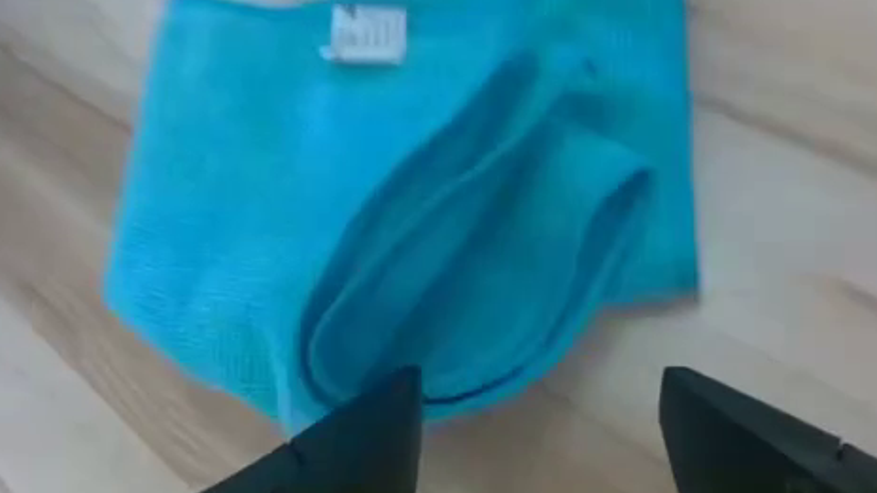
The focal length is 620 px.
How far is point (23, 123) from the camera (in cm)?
24.6
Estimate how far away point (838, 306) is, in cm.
13.0
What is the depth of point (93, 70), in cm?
23.8
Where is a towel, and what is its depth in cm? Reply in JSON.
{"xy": [395, 214], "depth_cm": 13.6}
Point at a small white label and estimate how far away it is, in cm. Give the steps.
Position in the image: (365, 25)
Opposite edges: (331, 34), (405, 34)
Size in pixels = 405 - 331 = 74 px
Actual size ~ 1.9 cm
Distance from the camera = focal length * actual size / size in pixels = 620 * 1.9 / 74 = 15.9 cm
